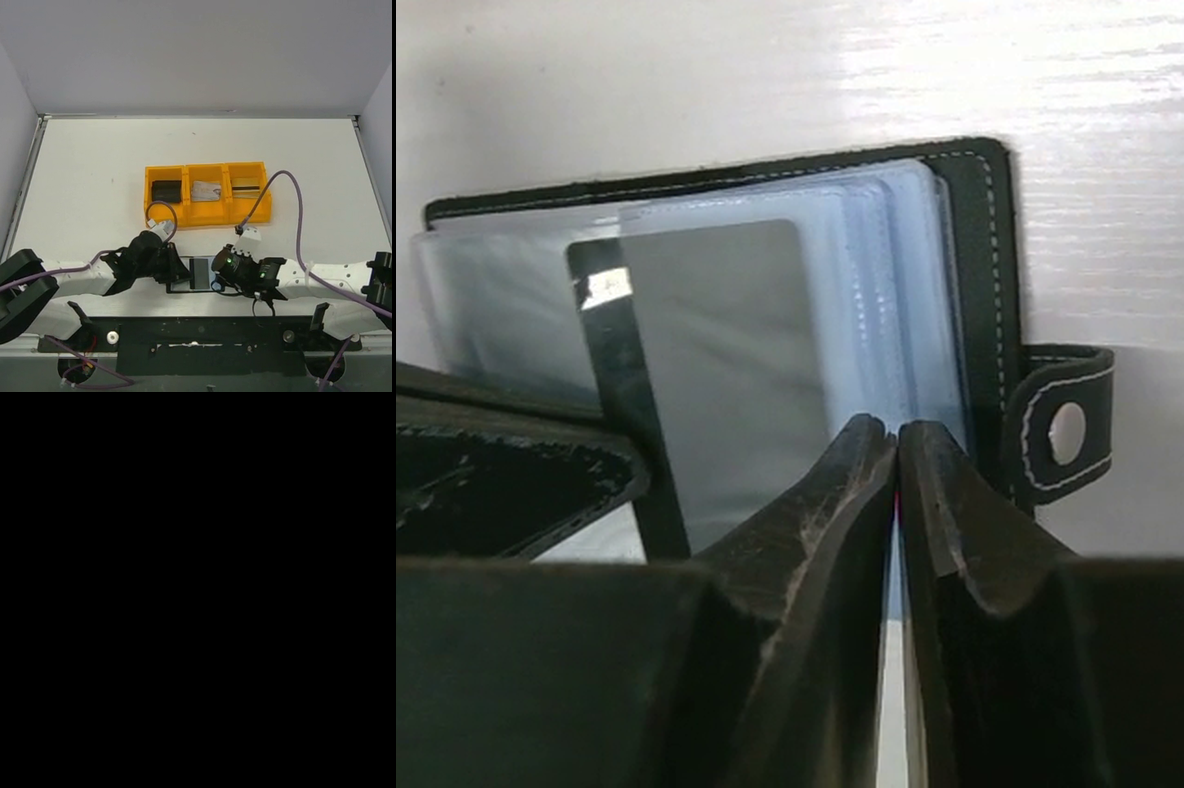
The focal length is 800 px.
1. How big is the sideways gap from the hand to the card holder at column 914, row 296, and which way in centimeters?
right by 0.4 centimetres
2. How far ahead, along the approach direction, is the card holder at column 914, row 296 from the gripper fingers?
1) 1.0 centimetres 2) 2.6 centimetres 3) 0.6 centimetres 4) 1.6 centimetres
2
